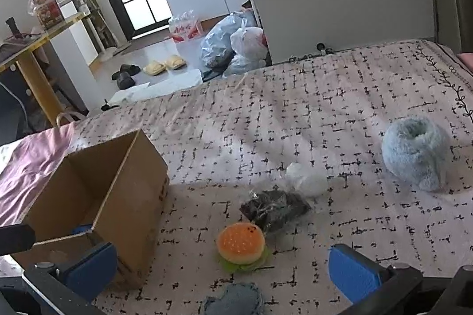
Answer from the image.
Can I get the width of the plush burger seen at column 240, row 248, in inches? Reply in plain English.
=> The real-world width of the plush burger seen at column 240, row 248 is close to 2.0 inches.
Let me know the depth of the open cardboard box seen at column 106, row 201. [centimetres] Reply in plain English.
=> The open cardboard box seen at column 106, row 201 sits 34.0 centimetres from the camera.
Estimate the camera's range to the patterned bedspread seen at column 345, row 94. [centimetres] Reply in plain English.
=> The distance from the camera to the patterned bedspread seen at column 345, row 94 is 54.8 centimetres.
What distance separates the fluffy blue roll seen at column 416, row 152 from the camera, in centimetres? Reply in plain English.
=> Looking through the camera, the fluffy blue roll seen at column 416, row 152 is about 32.9 centimetres away.
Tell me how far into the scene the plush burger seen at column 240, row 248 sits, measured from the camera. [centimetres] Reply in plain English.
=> Relative to the camera, the plush burger seen at column 240, row 248 sits at a depth of 33.4 centimetres.
